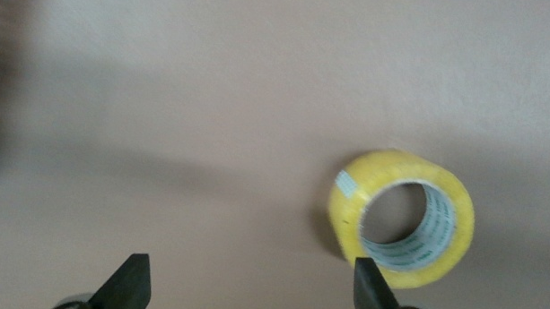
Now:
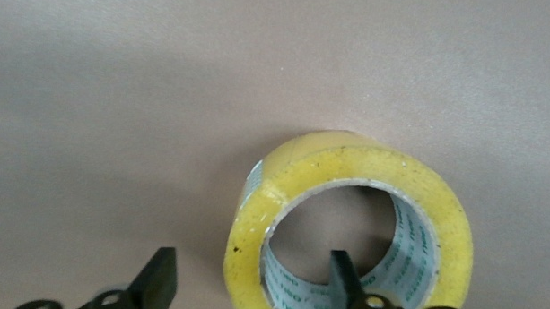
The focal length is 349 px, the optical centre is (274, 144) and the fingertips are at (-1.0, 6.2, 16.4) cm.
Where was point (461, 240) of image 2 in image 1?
[467, 208]
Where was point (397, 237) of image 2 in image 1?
[428, 210]
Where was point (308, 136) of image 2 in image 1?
[373, 154]
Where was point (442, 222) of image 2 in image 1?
[456, 199]
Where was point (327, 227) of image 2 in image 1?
[387, 207]
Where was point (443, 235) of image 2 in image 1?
[457, 206]
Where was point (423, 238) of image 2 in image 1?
[445, 209]
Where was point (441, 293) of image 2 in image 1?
[458, 238]
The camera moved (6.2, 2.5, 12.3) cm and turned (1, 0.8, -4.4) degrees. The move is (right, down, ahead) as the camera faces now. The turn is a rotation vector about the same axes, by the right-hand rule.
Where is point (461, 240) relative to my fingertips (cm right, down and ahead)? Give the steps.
In image 1: (467, 208)
Lens distortion: small, but the point shifts too little to triangulate reliably
Depth by eye ~ 14.7 cm
Right of the camera = (x - centre x) * depth / focal length = (461 - 274) * 14.7 / 349 = 7.9 cm
Down from the camera = (y - centre y) * depth / focal length = (240 - 144) * 14.7 / 349 = 4.0 cm
Offset = (right, down, depth) - fingertips = (7.9, 4.0, 14.7) - (-1.0, 6.2, 16.4) = (8.9, -2.2, -1.7) cm
Would the fingertips close on that exact spot? no
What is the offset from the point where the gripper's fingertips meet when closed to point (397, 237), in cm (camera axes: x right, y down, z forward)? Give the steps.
In image 1: (428, 210)
Lens distortion: small
Corrected for the turn = (428, 210) rotated by (-1, -0.8, 4.4) degrees = (417, 227)
Parallax in x = 417 - 397 = 20 px
Pixels from centre = 417 - 274 = 143 px
Depth = (focal length * move right - pixels from centre * move ahead) / parallax = (349 * 6.2 - 143 * 12.3) / 20 = (2163.8 - 1758.9) / 20 = 404.9 / 20 = 20.2 cm
Right of the camera = (x - centre x) * depth / focal length = (397 - 274) * 20.2 / 349 = 7.1 cm
Down from the camera = (y - centre y) * depth / focal length = (237 - 144) * 20.2 / 349 = 5.4 cm
Offset = (right, down, depth) - fingertips = (7.1, 5.4, 20.2) - (-1.0, 6.2, 16.4) = (8.1, -0.8, 3.8) cm
Would the fingertips close on that exact spot? no
